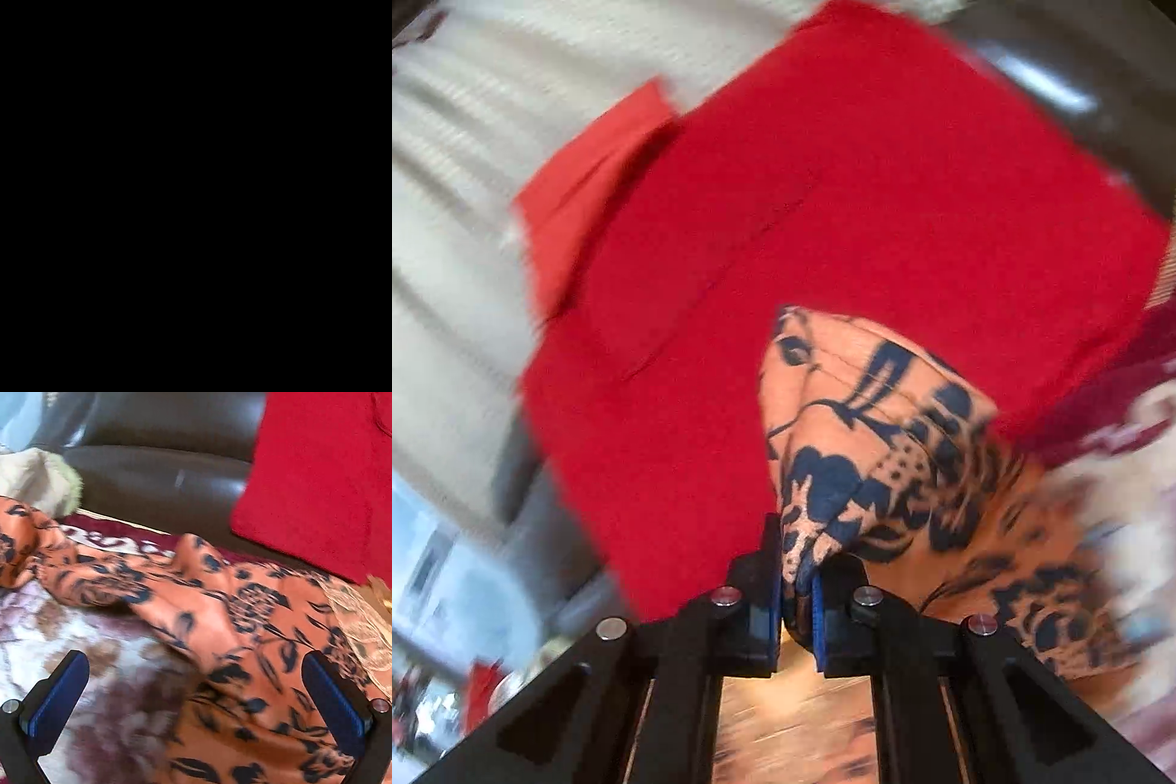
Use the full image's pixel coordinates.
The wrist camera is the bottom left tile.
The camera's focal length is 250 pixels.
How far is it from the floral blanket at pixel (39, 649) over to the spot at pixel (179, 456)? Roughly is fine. The distance from the floral blanket at pixel (39, 649) to the spot at pixel (179, 456) is 381 millimetres.
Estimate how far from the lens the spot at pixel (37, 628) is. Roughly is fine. From where the picture was taken, the spot at pixel (37, 628) is about 182 millimetres away.
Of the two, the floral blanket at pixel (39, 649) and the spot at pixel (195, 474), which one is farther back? Of the two, the floral blanket at pixel (39, 649) and the spot at pixel (195, 474), the farther is the spot at pixel (195, 474).
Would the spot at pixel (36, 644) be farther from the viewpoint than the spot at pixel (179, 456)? No.
